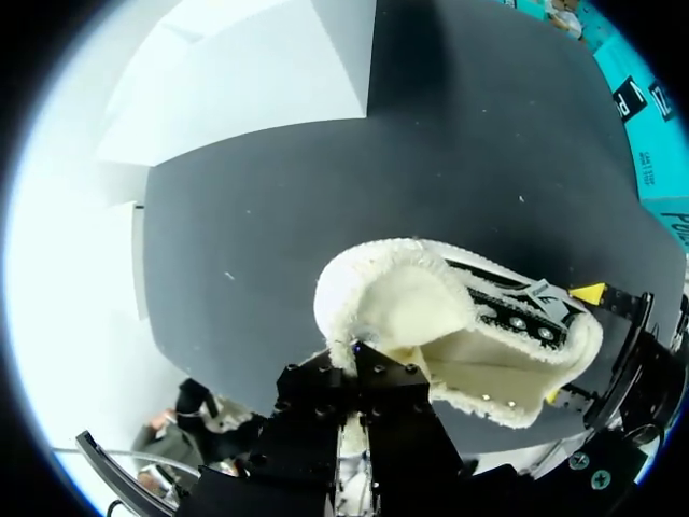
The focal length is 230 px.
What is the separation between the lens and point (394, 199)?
0.183 m

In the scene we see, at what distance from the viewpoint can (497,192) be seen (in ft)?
0.521

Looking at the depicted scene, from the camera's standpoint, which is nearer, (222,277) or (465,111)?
(465,111)

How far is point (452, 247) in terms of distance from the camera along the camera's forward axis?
0.172 metres

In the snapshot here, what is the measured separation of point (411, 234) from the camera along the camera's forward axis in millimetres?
183

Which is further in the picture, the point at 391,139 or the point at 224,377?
the point at 224,377

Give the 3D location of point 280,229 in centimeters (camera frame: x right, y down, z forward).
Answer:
(-6.8, -3.4, 21.3)

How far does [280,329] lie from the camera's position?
0.746ft

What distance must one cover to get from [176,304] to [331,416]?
346 millimetres

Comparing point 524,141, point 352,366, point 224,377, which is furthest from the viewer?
point 224,377

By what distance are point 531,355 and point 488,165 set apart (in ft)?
0.559

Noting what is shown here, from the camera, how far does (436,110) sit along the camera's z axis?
0.161 metres

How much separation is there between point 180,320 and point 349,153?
0.344 m

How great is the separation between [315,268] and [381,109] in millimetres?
163

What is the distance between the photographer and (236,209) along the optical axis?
0.735ft

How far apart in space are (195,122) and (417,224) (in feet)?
0.758

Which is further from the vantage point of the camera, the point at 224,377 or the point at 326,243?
the point at 224,377

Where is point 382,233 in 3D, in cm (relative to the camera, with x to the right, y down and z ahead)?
(2.7, -2.7, 18.9)

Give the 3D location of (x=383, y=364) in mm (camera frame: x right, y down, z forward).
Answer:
(14, 41, 87)

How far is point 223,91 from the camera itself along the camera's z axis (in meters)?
0.109

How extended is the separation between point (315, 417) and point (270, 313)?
179mm

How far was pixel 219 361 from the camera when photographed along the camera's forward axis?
26.7 centimetres

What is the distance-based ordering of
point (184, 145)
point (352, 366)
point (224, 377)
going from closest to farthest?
1. point (352, 366)
2. point (184, 145)
3. point (224, 377)
